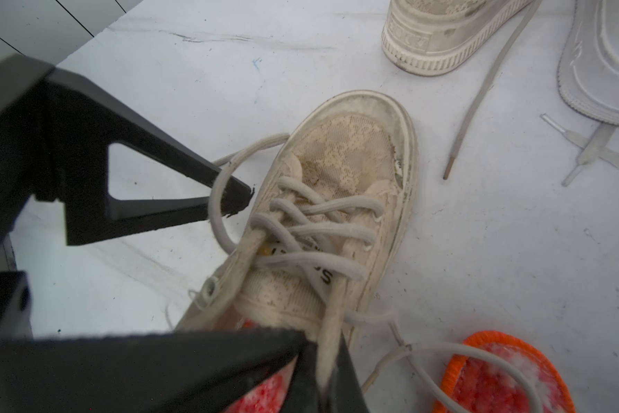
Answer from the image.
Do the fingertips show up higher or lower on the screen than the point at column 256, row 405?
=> higher
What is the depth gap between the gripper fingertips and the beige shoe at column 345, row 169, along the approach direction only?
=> 7 cm
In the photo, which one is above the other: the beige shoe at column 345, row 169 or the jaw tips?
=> the beige shoe at column 345, row 169
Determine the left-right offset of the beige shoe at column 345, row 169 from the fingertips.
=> right: 1 cm
